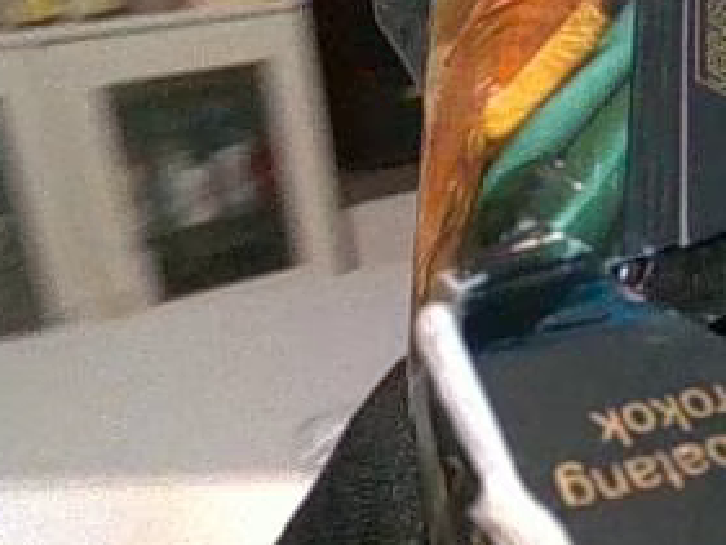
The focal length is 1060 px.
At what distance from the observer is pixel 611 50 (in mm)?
73

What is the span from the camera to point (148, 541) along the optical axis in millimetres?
279

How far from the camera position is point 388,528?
0.066 m

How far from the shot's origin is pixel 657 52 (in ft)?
0.243

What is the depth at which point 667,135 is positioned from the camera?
0.233ft

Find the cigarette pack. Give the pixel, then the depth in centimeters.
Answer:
(667,213), 6.9 centimeters

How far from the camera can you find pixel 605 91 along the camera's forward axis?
72mm

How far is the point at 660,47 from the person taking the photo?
7.4 cm

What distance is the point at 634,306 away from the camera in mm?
64
